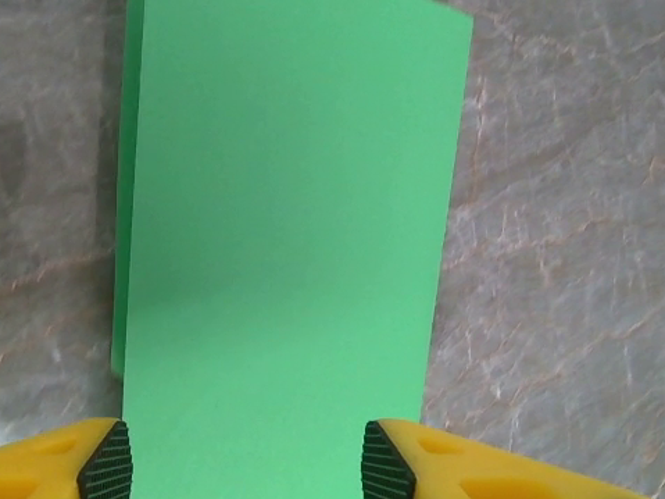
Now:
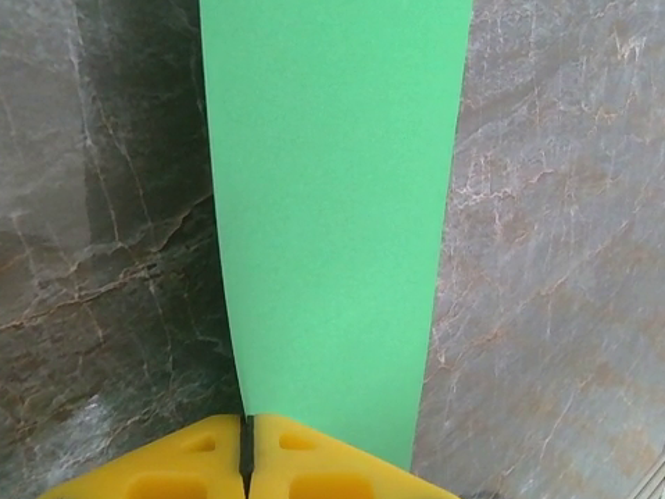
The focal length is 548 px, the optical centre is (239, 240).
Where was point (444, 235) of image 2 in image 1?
[483, 277]
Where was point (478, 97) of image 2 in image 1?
[502, 161]
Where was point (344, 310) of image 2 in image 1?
[380, 336]
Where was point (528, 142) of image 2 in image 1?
[567, 195]
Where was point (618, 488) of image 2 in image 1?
out of view
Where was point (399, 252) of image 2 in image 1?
[428, 290]
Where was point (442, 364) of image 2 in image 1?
[497, 398]
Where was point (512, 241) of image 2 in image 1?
[564, 285]
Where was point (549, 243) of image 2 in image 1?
[612, 288]
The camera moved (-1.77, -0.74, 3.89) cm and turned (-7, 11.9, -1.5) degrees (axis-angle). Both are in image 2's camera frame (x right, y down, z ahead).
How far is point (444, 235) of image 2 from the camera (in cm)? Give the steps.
Match in image 1: (483, 277)
Lens distortion: small
Without the rotation = (483, 277) rotated by (7, -11.9, 1.5) degrees = (356, 214)
Disparity in x = 356 - 444 = -88 px
Pixels from centre = 356 - 239 = 117 px
Depth = (focal length * move right - pixels from centre * move ahead) / disparity = (548 * (-1.77) - 117 * 3.89) / (-88) = (-969.96 - 455.13) / (-88) = -1425.09 / (-88) = 16.2 cm
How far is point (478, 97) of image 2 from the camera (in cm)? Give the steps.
Match in image 1: (502, 161)
Lens distortion: small
Without the rotation = (502, 161) rotated by (7, -11.9, 1.5) degrees = (380, 105)
Disparity in x = 380 - 478 = -98 px
Pixels from centre = 380 - 239 = 141 px
Depth = (focal length * move right - pixels from centre * move ahead) / disparity = (548 * (-1.77) - 141 * 3.89) / (-98) = (-969.96 - 548.49) / (-98) = -1518.45 / (-98) = 15.5 cm
